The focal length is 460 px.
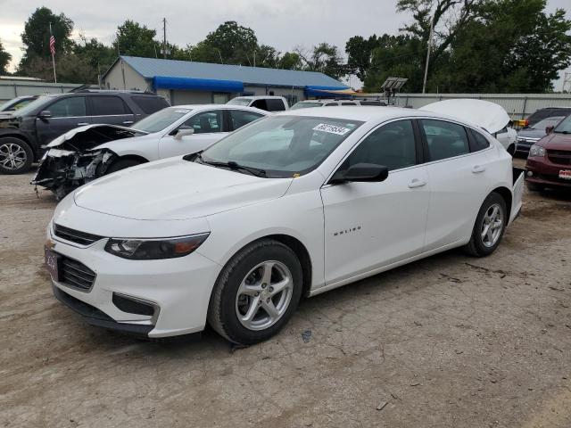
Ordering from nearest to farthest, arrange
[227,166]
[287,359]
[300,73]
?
[287,359]
[227,166]
[300,73]

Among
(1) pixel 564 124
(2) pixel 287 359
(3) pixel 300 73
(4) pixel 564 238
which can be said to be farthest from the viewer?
(3) pixel 300 73

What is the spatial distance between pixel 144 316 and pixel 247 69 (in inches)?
1564

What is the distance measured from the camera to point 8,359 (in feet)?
9.89

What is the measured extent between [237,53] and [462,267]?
248 feet

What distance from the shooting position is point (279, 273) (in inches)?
129

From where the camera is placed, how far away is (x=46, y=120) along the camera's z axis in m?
10.1

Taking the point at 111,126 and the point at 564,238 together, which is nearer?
the point at 564,238

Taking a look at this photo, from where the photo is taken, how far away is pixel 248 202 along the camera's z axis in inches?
122

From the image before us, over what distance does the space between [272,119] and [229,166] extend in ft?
3.30

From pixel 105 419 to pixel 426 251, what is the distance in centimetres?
308

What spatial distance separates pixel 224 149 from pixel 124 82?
34.6 metres

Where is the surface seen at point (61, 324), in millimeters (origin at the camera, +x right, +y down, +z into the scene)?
(-1700, 835, 3484)

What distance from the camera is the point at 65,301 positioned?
3078mm

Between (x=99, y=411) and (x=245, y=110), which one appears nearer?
(x=99, y=411)

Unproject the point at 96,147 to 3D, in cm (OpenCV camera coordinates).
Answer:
(-290, -102, 707)

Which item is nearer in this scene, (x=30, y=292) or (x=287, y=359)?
(x=287, y=359)

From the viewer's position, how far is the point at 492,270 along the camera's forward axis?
4.79 metres

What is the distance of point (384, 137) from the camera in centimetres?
399

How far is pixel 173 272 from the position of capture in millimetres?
2754

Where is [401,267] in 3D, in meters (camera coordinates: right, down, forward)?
(1.21, 0.56, 4.82)

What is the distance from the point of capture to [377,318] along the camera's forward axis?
12.1 feet

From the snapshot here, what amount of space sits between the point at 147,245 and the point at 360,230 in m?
1.68
